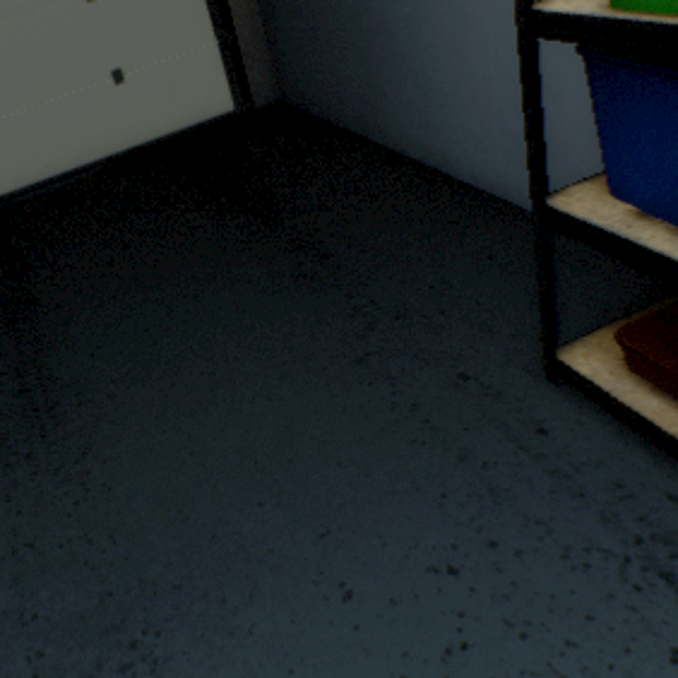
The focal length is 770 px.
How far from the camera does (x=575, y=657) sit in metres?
1.61

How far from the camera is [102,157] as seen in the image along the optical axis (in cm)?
484

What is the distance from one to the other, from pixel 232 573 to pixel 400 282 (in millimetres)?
1359

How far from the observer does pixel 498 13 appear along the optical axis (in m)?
2.80

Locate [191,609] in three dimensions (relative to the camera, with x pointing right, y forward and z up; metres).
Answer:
(-0.36, 1.84, -0.64)

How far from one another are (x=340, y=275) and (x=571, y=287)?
0.84m

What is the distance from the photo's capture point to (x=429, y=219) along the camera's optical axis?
328 centimetres

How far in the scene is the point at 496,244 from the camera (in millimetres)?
3000

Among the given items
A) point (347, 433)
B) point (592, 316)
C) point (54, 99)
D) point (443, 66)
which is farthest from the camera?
point (54, 99)

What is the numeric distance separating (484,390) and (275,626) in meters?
0.93

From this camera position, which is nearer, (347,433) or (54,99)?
(347,433)

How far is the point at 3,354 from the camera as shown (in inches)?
119

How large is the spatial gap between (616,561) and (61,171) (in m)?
4.13

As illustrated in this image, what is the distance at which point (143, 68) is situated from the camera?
186 inches

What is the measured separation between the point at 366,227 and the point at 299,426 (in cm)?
128

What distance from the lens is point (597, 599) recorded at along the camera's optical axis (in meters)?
1.70

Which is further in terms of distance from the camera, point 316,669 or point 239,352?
point 239,352

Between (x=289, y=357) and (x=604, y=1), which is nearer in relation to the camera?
(x=604, y=1)

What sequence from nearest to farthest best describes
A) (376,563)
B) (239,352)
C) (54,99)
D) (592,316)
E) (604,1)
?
(604,1), (376,563), (592,316), (239,352), (54,99)

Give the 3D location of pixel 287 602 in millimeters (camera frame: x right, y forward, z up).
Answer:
(-129, 1811, -604)

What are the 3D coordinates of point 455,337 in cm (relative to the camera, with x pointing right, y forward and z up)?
(36, 255, 1)

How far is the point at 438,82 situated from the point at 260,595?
7.76 ft

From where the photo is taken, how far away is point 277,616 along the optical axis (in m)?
1.78
